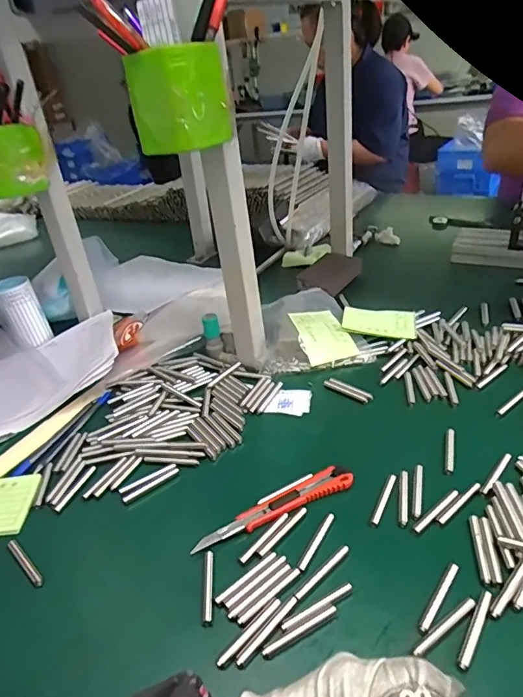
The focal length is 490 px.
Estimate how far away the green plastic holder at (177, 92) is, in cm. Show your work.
Opposite edges: (169, 44), (188, 152)
Physical size across the line of sight ~ 10.0 cm
Apparent size = sqrt((188 - 169)**2 + (152 - 44)**2) = 110 px
Distance = focal length * physical size / apparent size = 490 * 10.0 / 110 = 44.5 cm
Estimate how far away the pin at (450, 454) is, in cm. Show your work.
Opposite edges: (450, 428), (449, 474)
Physical size across the line of sight ~ 4.4 cm
Apparent size = sqrt((450 - 449)**2 + (474 - 428)**2) = 46 px
Distance = focal length * physical size / apparent size = 490 * 4.4 / 46 = 46.9 cm
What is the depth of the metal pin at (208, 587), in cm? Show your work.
Opposite edges: (208, 550), (207, 625)
Physical size across the line of sight ~ 5.8 cm
Apparent size = sqrt((208 - 207)**2 + (625 - 550)**2) = 75 px
Distance = focal length * physical size / apparent size = 490 * 5.8 / 75 = 37.9 cm
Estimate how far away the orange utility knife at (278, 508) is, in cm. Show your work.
Opposite edges: (195, 546), (353, 474)
Physical size across the line of sight ~ 15.3 cm
Apparent size = sqrt((353 - 195)**2 + (546 - 474)**2) = 174 px
Distance = focal length * physical size / apparent size = 490 * 15.3 / 174 = 43.1 cm
